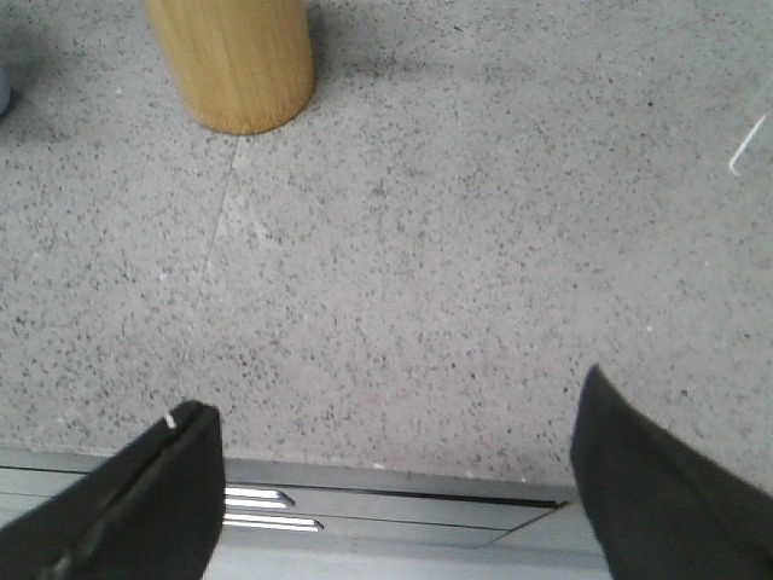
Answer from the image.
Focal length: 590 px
> how far is the hand from the bamboo cylinder seen at 237,54 at the finger tips
Answer in a sentence.
The distance from the fingertips to the bamboo cylinder seen at 237,54 is 237 millimeters.
